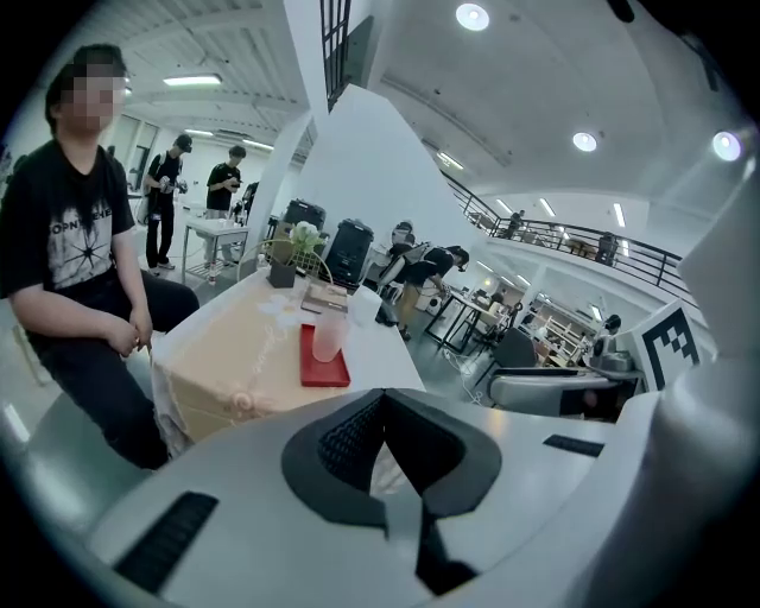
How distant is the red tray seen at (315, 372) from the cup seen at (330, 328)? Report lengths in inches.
4.0 in
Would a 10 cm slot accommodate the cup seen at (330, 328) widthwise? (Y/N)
Y
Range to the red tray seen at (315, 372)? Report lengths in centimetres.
35.9 cm
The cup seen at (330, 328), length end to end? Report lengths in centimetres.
11.7 cm
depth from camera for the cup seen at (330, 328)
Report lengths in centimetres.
38.6 cm
